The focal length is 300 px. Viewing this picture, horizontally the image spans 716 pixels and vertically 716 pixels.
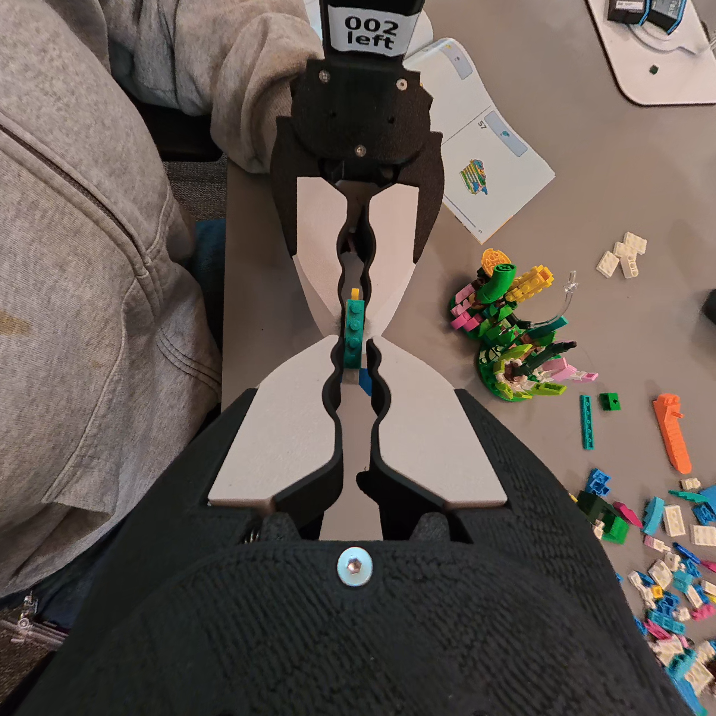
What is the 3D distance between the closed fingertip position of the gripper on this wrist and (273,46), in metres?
0.203

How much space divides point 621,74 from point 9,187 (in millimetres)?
572

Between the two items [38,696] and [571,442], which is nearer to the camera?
[38,696]

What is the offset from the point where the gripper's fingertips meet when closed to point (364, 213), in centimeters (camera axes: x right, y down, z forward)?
(0.4, -6.8, 1.4)

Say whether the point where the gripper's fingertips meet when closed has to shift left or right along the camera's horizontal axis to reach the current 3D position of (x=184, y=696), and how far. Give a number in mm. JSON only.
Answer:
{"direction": "left", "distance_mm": 21}

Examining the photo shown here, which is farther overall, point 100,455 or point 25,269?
point 100,455

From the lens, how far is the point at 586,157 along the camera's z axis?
1.077ft

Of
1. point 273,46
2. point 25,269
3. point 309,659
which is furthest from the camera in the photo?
point 273,46

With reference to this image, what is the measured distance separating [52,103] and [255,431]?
0.184m

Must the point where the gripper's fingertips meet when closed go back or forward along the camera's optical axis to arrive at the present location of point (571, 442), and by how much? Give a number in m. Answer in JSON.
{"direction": "forward", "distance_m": 0.124}

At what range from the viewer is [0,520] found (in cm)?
13.5

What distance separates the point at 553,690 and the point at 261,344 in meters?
0.230

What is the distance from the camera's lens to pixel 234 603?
4.6cm

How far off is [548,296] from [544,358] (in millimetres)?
97

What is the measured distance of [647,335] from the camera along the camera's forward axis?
0.992 ft

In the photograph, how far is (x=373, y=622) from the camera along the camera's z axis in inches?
1.72

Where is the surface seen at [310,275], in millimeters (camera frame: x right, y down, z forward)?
(-25, -43, 155)

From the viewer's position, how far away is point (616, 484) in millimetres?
269

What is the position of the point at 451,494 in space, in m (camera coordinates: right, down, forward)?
(0.020, 0.029, 0.065)

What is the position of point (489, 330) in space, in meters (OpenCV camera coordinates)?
(0.108, -0.022, 0.246)

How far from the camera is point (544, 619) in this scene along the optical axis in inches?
1.73

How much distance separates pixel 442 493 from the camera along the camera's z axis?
6.5 centimetres

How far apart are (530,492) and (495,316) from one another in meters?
0.215

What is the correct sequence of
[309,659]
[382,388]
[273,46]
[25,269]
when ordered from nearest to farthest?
1. [309,659]
2. [382,388]
3. [25,269]
4. [273,46]

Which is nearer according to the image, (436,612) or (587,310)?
(436,612)

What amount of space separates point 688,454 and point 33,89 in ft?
1.727

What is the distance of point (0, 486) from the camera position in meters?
0.125
